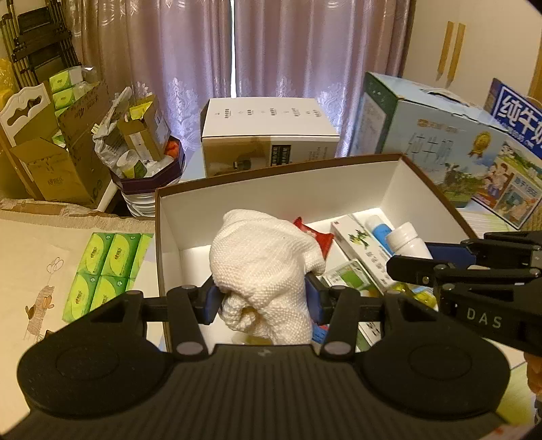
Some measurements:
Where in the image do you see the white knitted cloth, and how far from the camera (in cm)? (264, 267), 12.0 cm
